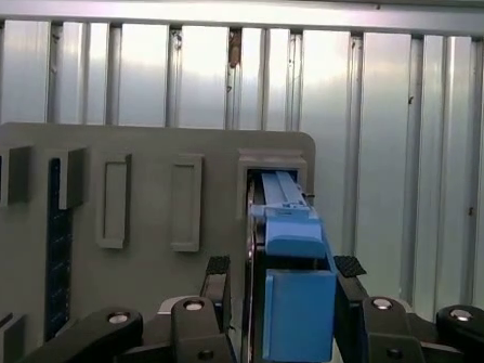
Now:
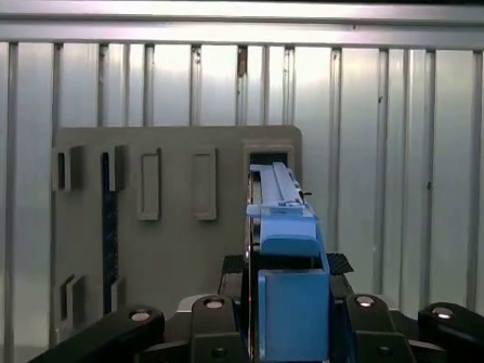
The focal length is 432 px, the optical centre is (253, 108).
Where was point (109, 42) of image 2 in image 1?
[65, 20]
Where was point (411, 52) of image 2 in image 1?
[453, 40]
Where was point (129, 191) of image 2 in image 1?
[88, 208]
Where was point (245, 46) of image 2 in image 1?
[239, 28]
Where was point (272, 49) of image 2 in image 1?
[273, 32]
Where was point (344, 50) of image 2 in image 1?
[367, 35]
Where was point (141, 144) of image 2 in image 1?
[105, 148]
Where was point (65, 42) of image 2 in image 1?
[7, 19]
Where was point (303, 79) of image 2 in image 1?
[313, 72]
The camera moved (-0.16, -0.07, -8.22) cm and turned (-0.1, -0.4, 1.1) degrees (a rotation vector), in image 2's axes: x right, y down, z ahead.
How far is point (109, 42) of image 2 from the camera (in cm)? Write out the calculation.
Same point in image 1: (65, 20)
Lens distortion: small
Without the rotation = (65, 20) rotated by (0.1, 0.4, -1.1) degrees = (67, 23)
Disparity in x = 67 − 109 = -42 px
Pixels from centre = 67 − 253 = -186 px
Depth = (focal length × move right − pixels from centre × move ahead) ÷ disparity = (432 × (-0.16) − (-186) × (-8.22)) ÷ (-42) = (-69.12 − 1528.92) ÷ (-42) = -1598.04 ÷ (-42) = 38.0 cm
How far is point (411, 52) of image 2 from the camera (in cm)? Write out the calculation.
Same point in image 1: (453, 40)
Lens distortion: small
Without the rotation = (453, 40) rotated by (0.1, 0.4, -1.1) degrees = (455, 35)
Disparity in x = 455 − 411 = 44 px
Pixels from centre = 455 − 253 = 202 px
Depth = (focal length × move right − pixels from centre × move ahead) ÷ disparity = (432 × (-0.16) − 202 × (-8.22)) ÷ 44 = (-69.12 − (-1660.44)) ÷ 44 = 1591.32 ÷ 44 = 36.2 cm
